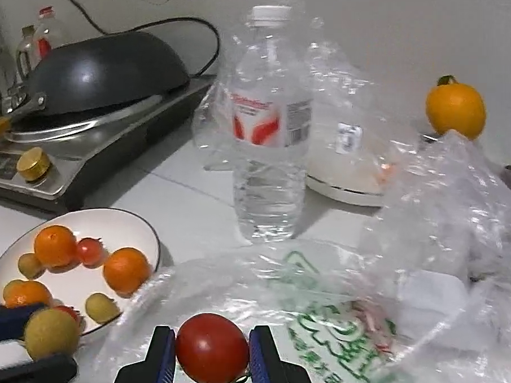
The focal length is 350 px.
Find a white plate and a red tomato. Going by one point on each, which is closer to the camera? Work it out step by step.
White plate: pixel (117, 228), depth ≈ 35.6 cm
Red tomato: pixel (210, 347), depth ≈ 11.5 cm
Depths: 11.5 < 35.6
Closer to the camera: red tomato
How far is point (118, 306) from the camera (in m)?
0.28
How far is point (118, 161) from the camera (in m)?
0.47
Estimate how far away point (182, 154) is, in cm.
52.7
